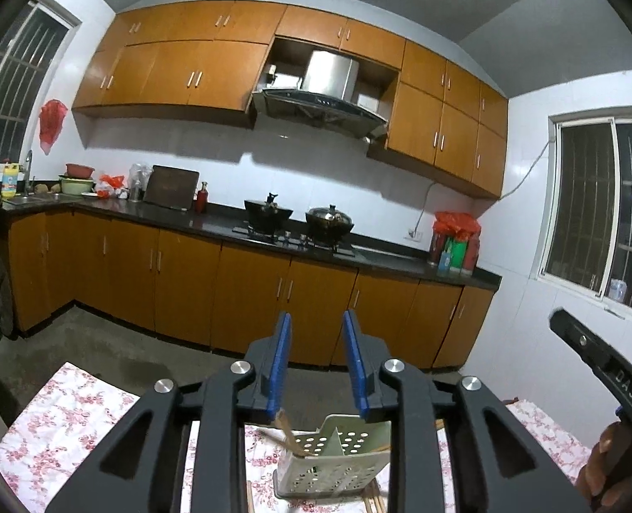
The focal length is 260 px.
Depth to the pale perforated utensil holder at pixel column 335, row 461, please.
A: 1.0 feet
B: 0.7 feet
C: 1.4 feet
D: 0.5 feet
B: 0.7 feet

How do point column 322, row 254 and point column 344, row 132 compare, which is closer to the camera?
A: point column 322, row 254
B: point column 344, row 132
A: point column 322, row 254

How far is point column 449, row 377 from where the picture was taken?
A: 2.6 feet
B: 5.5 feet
B: 5.5 feet

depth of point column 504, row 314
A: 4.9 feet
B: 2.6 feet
A: 4.9 feet

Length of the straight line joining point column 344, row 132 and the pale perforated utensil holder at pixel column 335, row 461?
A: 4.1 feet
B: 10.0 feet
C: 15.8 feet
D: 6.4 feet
D: 6.4 feet

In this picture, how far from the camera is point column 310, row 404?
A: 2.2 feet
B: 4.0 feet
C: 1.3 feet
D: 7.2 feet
B: 4.0 feet

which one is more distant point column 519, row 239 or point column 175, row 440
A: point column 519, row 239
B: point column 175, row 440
A: point column 519, row 239

